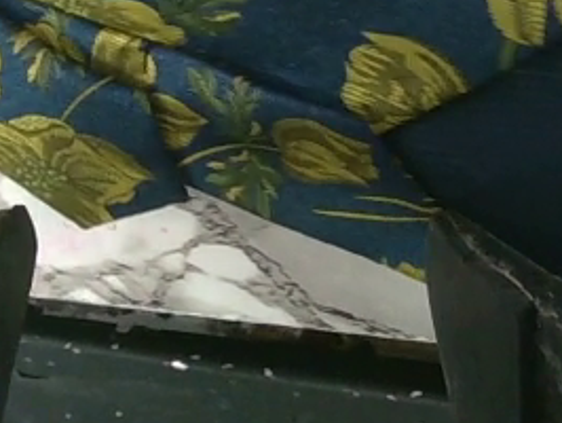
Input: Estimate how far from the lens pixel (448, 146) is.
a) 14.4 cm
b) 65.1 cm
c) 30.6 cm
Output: a
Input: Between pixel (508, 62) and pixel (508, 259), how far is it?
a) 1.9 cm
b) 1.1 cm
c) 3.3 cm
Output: c
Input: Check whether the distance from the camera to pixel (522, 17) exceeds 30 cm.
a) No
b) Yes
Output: a
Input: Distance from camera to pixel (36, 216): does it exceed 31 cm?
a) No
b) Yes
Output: a
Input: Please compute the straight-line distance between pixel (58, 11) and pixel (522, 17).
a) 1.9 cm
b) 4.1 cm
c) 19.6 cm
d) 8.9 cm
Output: d
